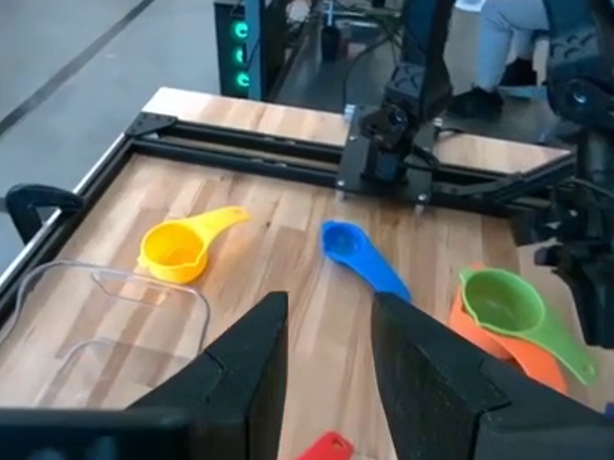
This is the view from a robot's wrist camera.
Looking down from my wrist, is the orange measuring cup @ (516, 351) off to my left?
no
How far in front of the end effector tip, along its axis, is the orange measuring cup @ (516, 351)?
28.4 centimeters
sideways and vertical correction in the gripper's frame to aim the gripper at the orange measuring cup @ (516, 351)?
19.6 centimeters to the right / 20.1 centimeters down
